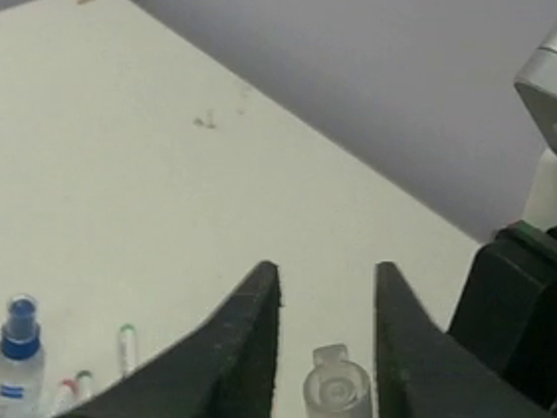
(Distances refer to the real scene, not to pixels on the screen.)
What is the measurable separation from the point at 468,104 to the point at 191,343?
741 mm

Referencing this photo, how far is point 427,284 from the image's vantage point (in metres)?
0.755

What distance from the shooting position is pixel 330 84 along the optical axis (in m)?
0.898

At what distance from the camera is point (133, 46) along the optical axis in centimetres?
89.2

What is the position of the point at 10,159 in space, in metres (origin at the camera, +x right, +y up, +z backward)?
(-0.240, 0.045, -0.724)

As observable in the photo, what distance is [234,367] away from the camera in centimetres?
10.0

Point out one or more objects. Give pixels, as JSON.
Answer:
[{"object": "blue-capped clear bottle", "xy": [16, 365]}]

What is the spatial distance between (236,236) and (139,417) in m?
0.651

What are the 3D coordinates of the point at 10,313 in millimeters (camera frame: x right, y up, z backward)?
(-154, -61, -469)

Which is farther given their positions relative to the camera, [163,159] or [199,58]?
[199,58]

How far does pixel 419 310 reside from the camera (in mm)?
116

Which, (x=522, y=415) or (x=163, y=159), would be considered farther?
(x=163, y=159)

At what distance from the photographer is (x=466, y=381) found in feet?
0.290

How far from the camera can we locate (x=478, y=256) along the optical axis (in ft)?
0.622

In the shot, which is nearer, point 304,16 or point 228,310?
point 228,310

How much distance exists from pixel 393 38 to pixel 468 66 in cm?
9.0

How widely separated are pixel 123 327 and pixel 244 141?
10.75 inches

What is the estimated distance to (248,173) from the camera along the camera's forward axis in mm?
796
